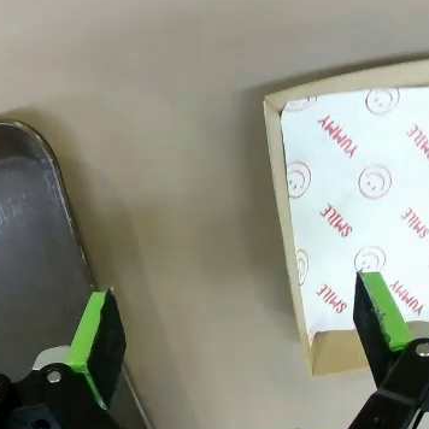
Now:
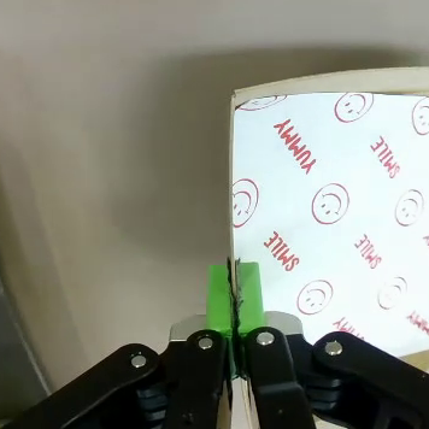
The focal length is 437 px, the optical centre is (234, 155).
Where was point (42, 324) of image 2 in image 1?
[142, 352]
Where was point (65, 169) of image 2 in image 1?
[162, 204]
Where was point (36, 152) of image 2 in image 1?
[134, 189]
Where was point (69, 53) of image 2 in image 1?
[159, 97]
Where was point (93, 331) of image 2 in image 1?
[191, 357]
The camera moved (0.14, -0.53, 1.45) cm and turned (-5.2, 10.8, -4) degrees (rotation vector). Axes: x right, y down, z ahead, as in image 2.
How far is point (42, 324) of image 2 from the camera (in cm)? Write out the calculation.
Same point in image 1: (142, 352)
Lens distortion: too large to triangulate
Depth ≈ 21.0 cm
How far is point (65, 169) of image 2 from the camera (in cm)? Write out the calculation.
Same point in image 1: (162, 204)
Lens distortion: too large to triangulate
Depth ≈ 19.3 cm
